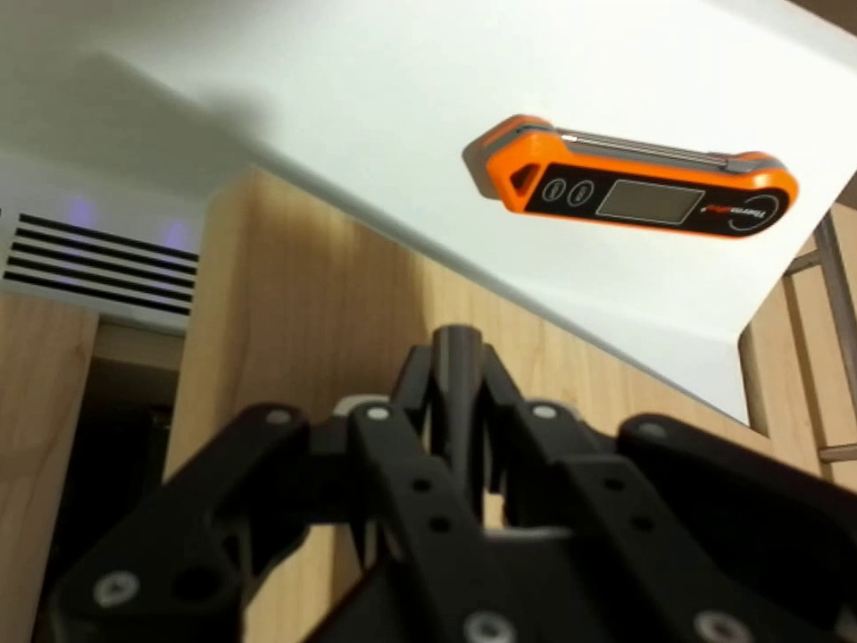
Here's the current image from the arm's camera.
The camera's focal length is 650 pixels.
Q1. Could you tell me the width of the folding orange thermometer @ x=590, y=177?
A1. ~3.8 centimeters

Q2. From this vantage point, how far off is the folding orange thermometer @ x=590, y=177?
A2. ~28.8 centimeters

